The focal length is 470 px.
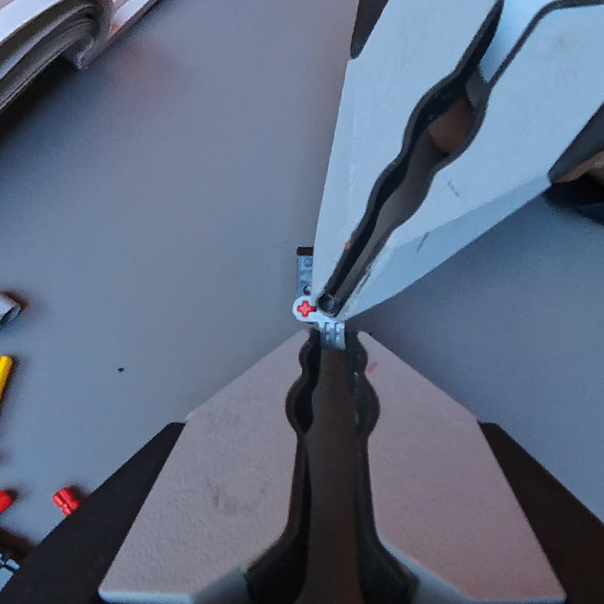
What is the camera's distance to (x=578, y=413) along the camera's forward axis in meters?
0.21

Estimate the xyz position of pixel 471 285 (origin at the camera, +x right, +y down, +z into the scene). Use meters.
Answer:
(0.077, -0.004, 0.209)

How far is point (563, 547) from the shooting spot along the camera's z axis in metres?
0.06

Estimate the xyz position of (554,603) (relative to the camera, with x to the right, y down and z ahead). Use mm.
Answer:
(34, 41, 55)

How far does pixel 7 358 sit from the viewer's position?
0.403 feet

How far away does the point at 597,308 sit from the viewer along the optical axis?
24.3 cm

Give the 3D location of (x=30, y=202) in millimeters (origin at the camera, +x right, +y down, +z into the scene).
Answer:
(-75, -25, 146)

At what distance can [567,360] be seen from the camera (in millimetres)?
216

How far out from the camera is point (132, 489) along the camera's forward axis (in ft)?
0.26

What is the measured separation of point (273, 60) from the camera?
21.1 cm

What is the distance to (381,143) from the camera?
12.9cm

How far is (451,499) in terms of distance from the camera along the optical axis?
72mm
